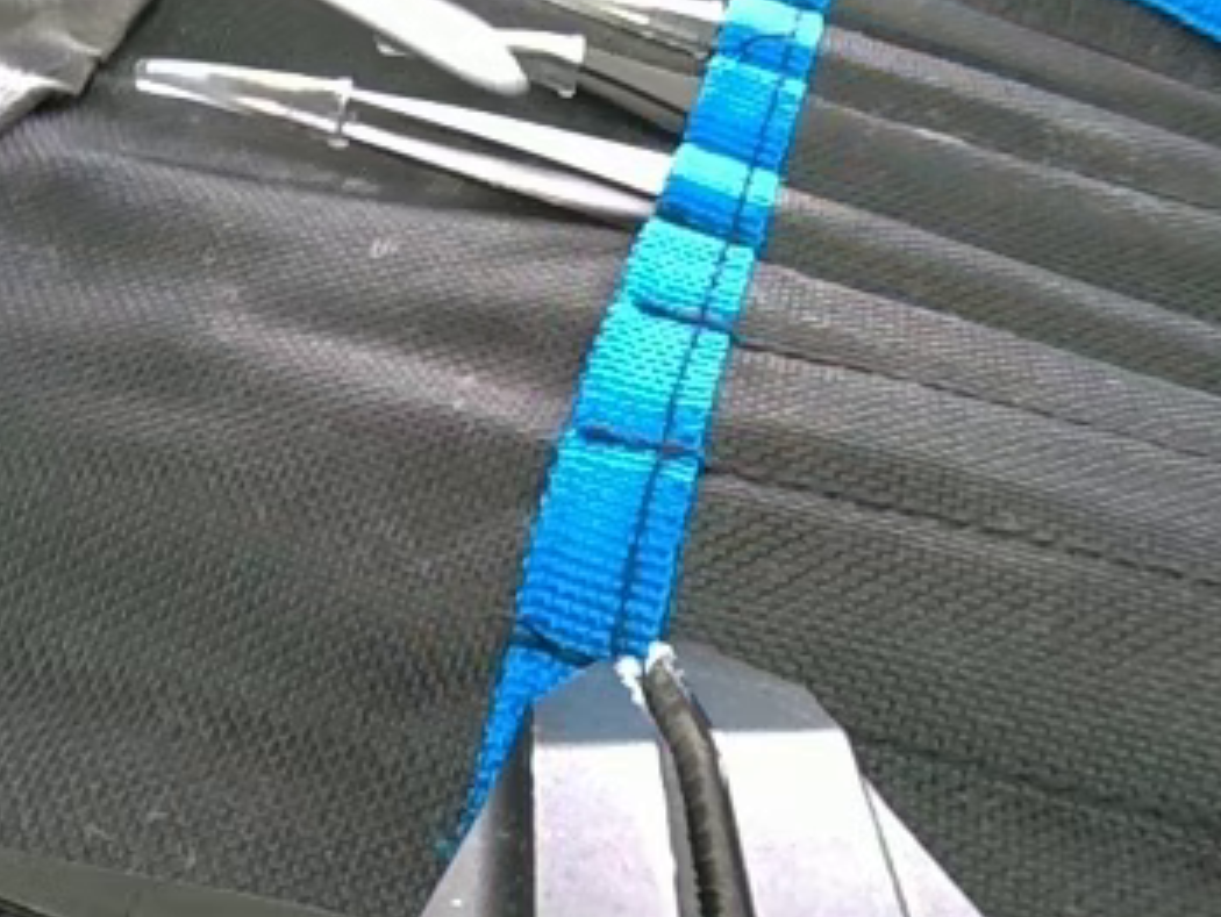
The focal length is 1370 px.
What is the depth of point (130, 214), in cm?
15.1
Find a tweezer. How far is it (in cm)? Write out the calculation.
Pixel: (605, 179)
Opposite edges: (136, 69), (656, 192)
Apparent size = √((656 - 136)² + (192 - 69)²) = 534 px
Real size ≈ 6.6 cm
Depth = focal length × real size / apparent size = 1370 × 6.6 / 534 = 16.9 cm
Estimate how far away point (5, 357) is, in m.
0.134
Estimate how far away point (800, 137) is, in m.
0.177
